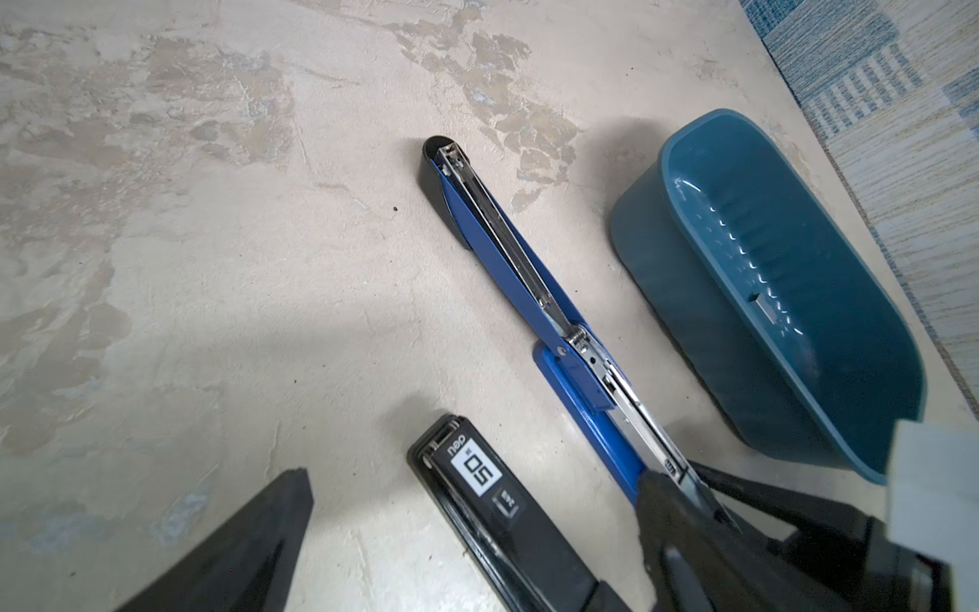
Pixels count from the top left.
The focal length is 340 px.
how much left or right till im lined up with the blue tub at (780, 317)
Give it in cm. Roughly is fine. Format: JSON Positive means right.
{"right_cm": 29}

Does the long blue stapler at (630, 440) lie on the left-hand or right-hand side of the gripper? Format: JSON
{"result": "right"}

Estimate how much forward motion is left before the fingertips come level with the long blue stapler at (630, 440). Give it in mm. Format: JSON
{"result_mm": 82}

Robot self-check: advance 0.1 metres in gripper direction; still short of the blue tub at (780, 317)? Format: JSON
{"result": true}

